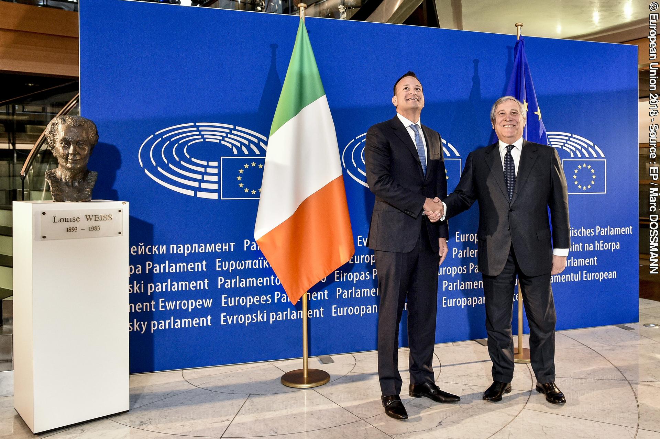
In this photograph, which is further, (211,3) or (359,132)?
(211,3)

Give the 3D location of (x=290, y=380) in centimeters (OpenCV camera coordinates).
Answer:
(-24, 97, 302)

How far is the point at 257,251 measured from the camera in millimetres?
3352

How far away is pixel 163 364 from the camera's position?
3.23 meters

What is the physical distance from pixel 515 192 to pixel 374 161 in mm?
769

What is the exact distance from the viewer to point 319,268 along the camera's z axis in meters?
3.06

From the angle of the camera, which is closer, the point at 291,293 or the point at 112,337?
the point at 112,337

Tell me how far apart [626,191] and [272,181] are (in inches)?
121

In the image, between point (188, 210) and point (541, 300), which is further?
point (188, 210)

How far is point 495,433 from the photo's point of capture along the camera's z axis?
2.31 metres

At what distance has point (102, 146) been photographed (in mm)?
3070

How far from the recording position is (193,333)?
10.7ft

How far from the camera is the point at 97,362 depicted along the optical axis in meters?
2.50

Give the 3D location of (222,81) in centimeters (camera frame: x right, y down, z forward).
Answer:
(-70, -90, 326)

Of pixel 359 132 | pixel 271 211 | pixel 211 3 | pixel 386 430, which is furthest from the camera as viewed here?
pixel 211 3

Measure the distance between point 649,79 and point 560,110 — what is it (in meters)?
2.71

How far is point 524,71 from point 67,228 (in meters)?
3.07

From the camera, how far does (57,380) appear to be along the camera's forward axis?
2.40 m

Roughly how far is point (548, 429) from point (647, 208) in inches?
196

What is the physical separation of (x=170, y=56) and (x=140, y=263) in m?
1.32

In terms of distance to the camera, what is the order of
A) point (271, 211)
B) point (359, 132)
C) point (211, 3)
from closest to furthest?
point (271, 211) < point (359, 132) < point (211, 3)

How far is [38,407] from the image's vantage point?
2354 millimetres

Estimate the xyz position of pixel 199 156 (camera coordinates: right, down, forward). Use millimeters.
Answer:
(-844, -409, 3227)
